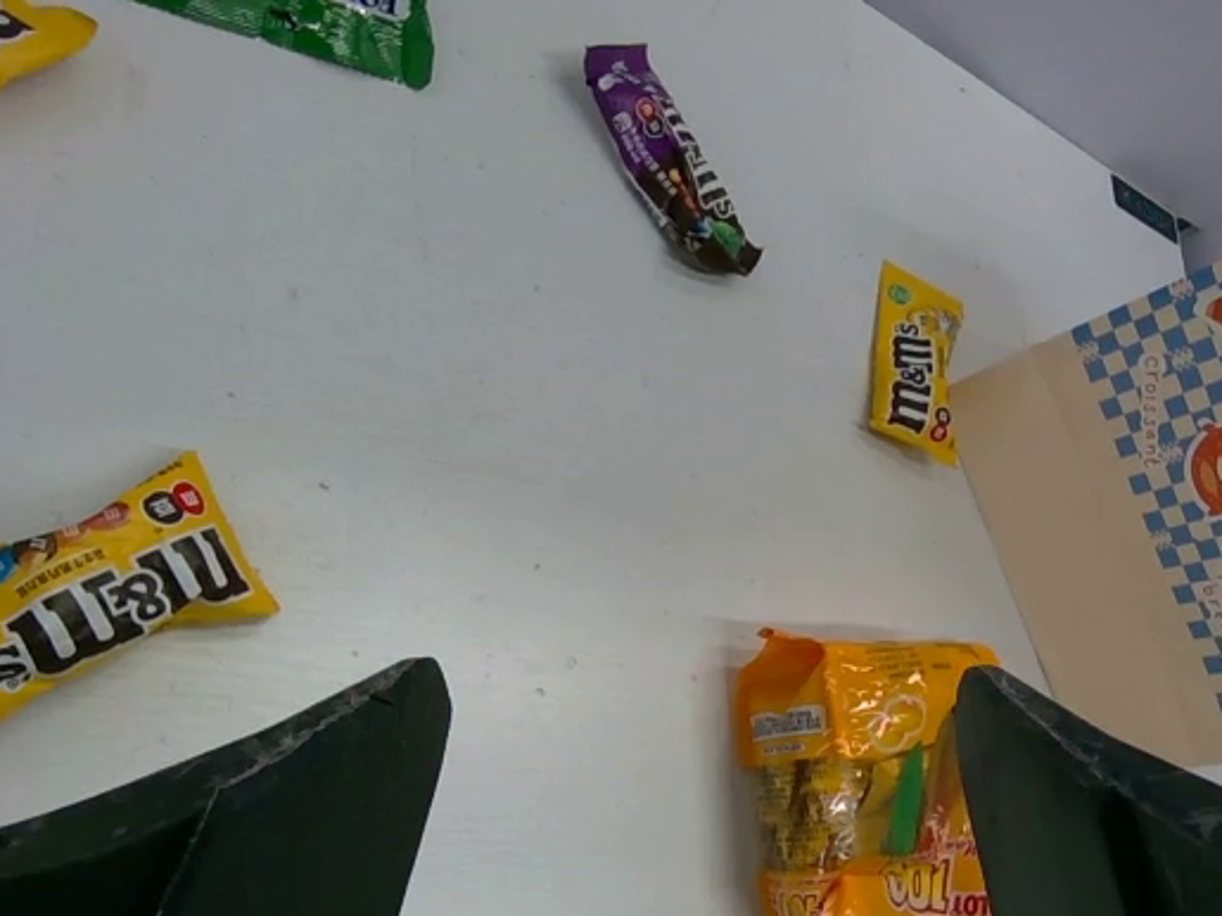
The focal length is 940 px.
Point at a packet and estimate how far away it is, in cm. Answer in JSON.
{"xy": [919, 314], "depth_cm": 60.5}
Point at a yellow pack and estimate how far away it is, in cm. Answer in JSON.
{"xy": [872, 879], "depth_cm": 42.4}
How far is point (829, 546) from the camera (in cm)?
52.8
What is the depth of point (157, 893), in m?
0.077
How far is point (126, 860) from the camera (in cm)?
7.3
